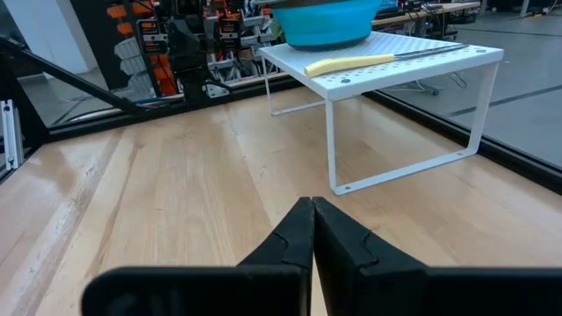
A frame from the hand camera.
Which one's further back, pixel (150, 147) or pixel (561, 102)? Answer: Pixel (561, 102).
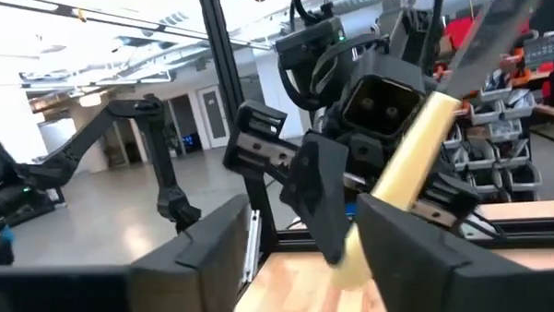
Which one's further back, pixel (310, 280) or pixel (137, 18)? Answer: Pixel (137, 18).
